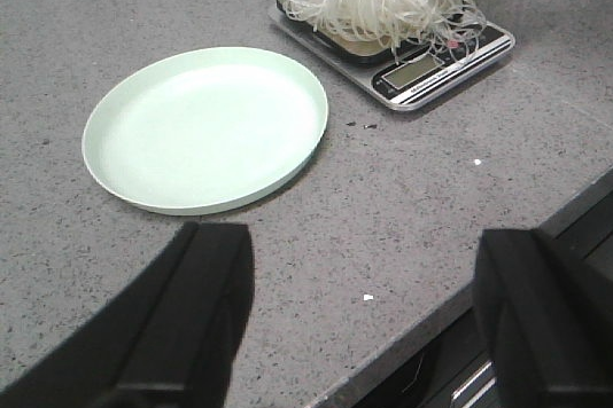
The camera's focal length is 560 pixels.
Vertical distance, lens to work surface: 0.305 meters.
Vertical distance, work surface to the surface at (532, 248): 0.218 meters.
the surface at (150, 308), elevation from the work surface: 0.229 meters.
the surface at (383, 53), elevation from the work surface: 0.032 meters.
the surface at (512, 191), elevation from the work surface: 0.000 meters.
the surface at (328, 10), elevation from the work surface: 0.052 meters.
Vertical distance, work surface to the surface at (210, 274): 0.224 meters.
